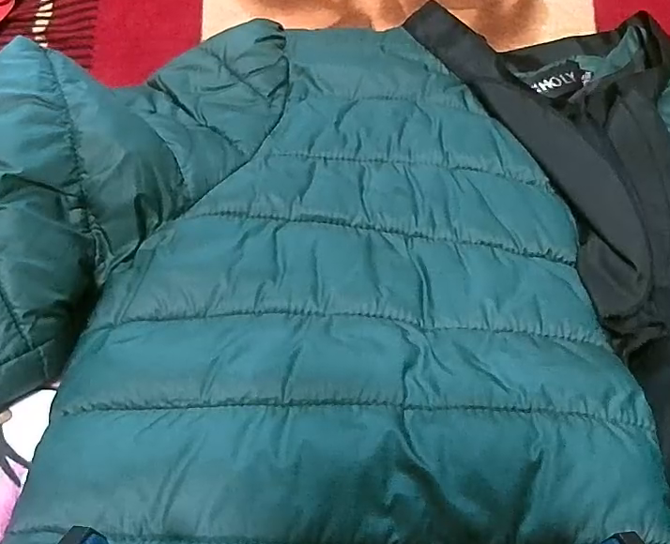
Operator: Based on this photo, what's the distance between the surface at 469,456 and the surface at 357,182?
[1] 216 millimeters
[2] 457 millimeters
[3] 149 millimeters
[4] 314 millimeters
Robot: [3]
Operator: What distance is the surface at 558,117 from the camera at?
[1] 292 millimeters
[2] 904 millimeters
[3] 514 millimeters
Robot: [1]
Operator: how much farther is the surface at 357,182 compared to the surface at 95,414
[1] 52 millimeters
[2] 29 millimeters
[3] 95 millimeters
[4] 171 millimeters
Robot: [3]
